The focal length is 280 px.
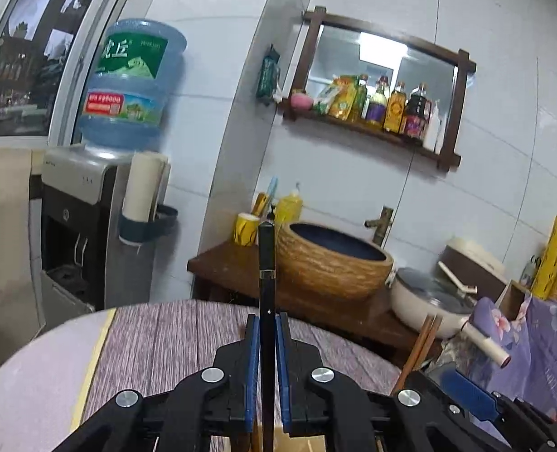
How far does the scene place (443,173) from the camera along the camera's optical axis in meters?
0.967

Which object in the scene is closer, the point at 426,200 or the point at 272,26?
the point at 272,26

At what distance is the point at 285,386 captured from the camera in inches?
2.95

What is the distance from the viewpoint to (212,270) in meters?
0.750

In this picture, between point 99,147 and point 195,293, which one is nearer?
point 99,147

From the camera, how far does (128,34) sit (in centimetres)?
51.4

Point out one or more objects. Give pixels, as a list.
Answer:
- stiff black chopstick (266, 291)

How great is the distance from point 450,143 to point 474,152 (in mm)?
141

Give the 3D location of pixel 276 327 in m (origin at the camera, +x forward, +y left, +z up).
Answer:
(0.110, 0.001, -0.042)

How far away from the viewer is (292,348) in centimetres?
9.3

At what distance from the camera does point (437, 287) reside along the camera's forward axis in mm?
701

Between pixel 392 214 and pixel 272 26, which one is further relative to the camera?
pixel 392 214

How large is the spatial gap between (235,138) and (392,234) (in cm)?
69.8

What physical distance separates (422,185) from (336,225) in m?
0.391

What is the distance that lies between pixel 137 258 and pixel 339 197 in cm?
77.0

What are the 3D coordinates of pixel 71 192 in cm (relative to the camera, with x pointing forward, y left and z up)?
(56.6, 52.5, 10.0)

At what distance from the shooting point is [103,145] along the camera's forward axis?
625 millimetres

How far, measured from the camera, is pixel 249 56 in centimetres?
71.1
